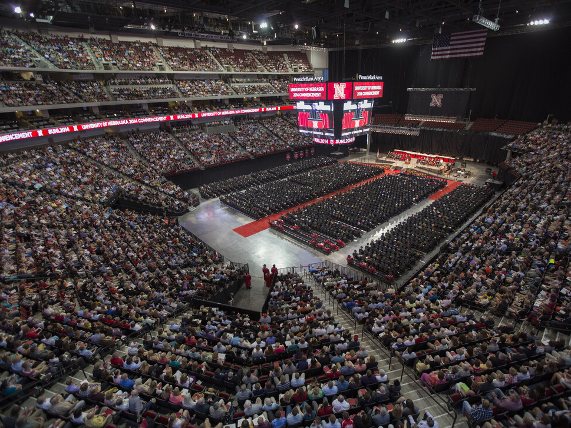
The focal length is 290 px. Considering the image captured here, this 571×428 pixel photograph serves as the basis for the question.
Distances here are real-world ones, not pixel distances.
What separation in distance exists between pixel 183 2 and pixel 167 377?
1036 inches

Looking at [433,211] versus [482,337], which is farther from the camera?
[433,211]

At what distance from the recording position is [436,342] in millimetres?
9148

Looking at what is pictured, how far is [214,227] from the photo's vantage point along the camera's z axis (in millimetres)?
25094

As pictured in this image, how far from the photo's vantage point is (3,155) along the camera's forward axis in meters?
26.1

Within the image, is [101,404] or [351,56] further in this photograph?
[351,56]

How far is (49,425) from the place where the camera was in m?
6.32

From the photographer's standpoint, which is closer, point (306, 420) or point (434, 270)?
point (306, 420)

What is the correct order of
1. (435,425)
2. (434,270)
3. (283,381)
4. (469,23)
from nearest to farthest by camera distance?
1. (435,425)
2. (283,381)
3. (434,270)
4. (469,23)

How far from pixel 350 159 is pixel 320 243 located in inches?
1116

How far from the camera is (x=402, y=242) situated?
19.6m

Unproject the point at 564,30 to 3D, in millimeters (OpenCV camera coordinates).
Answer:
(28721, -18811, 29186)

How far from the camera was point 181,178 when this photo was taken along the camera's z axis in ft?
111

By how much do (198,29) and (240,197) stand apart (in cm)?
1920

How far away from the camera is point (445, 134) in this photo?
40.9m

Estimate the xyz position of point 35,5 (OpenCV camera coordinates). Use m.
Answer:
(-18.39, -15.36, 22.37)

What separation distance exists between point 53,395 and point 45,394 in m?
0.69

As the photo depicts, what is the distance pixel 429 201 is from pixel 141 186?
2776 centimetres

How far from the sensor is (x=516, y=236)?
15759 mm

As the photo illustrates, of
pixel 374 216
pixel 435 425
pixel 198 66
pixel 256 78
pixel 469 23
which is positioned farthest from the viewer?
pixel 256 78

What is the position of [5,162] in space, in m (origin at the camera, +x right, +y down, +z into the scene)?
(-21.90, -4.06, 23.90)

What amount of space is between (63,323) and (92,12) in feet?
101

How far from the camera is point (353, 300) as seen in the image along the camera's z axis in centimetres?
1297
